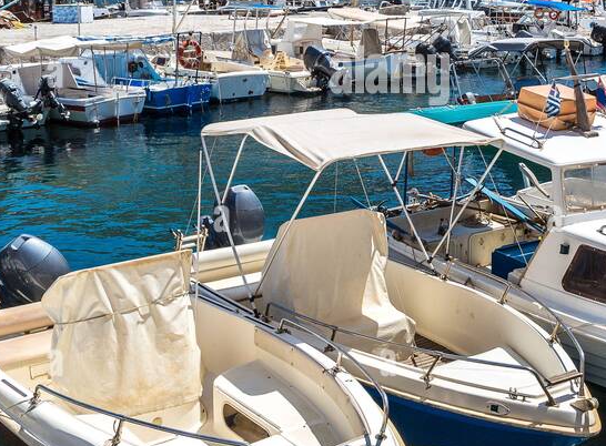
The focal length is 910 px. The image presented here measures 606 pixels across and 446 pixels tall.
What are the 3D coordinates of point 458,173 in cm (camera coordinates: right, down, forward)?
(210, -66, 1207)

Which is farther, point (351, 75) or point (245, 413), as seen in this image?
point (351, 75)

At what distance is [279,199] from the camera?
20464 mm

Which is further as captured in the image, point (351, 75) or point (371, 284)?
point (351, 75)

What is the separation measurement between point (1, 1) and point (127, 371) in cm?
5229

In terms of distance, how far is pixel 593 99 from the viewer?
1356 centimetres

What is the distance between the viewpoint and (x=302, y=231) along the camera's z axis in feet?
32.0

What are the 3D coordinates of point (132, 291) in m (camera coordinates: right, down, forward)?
(-1.45, 0.57, 8.08)

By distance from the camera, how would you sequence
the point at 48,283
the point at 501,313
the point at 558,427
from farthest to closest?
the point at 48,283 > the point at 501,313 > the point at 558,427

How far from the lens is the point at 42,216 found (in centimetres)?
1986

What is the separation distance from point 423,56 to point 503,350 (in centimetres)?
2921

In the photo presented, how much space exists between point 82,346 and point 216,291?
258 centimetres

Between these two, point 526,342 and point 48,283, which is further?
point 48,283

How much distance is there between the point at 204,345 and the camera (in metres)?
9.68

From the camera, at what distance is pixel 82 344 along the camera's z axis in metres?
8.04

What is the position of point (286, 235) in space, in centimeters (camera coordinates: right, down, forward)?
(-16, 13, 982)

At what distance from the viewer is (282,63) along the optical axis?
36271mm

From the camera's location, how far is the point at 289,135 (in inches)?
399

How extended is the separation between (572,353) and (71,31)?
33.0 meters

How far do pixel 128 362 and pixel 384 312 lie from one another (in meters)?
2.94

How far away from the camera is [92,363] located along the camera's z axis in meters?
8.07

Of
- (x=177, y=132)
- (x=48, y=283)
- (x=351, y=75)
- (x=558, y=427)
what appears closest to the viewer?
(x=558, y=427)

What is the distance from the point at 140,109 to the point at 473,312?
21553mm
